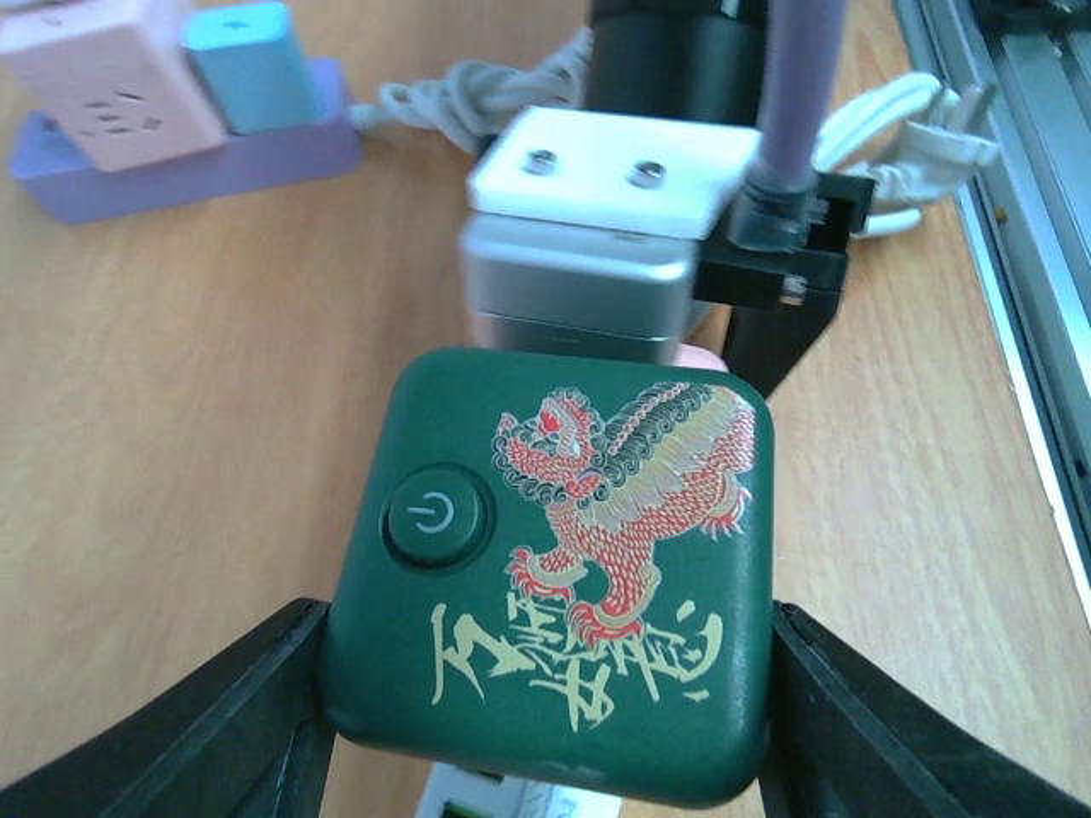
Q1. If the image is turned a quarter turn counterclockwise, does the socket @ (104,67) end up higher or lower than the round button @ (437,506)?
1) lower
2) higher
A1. 1

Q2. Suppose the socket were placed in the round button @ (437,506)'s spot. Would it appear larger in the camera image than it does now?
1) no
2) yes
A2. 2

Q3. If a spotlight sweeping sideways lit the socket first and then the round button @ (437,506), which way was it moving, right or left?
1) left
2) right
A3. 2

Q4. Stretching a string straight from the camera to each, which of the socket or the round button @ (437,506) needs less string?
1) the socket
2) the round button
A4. 2

